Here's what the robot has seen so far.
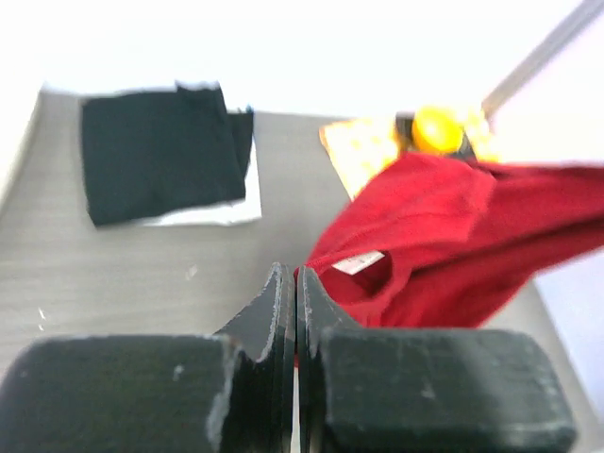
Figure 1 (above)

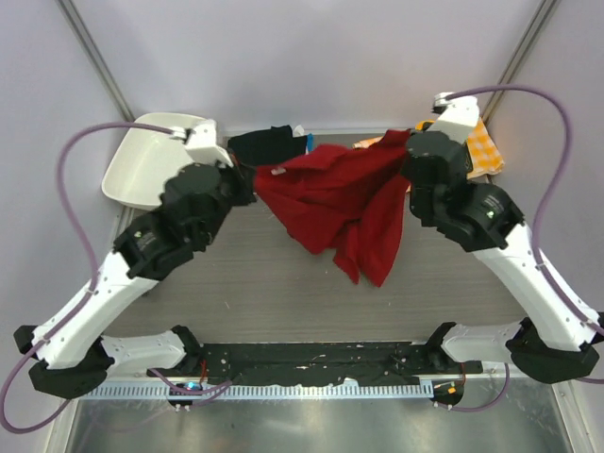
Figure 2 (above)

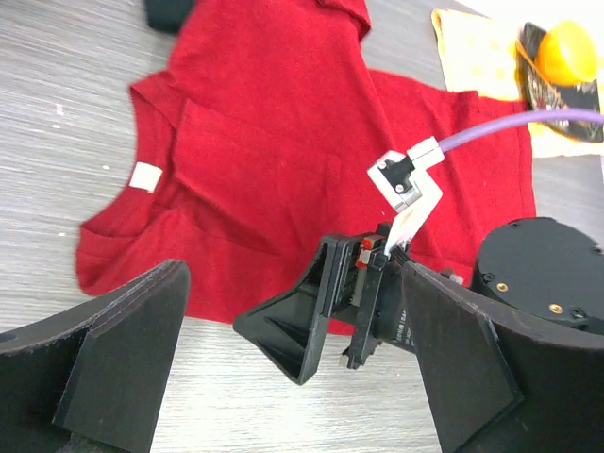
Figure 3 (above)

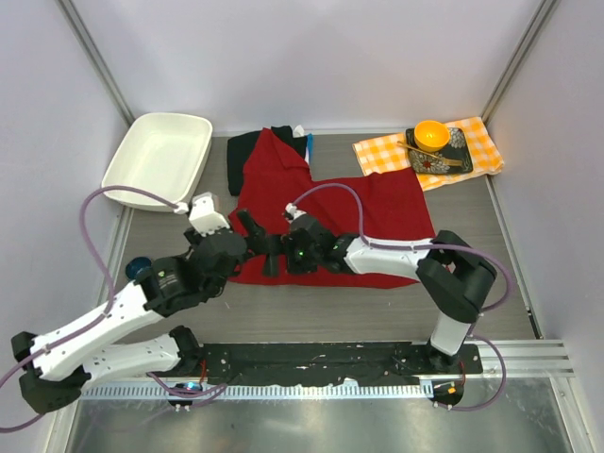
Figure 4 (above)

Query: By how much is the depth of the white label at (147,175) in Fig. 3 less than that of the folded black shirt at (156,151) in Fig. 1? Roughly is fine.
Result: 0.18 m
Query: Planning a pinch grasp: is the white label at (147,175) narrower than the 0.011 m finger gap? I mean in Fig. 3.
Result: Nope
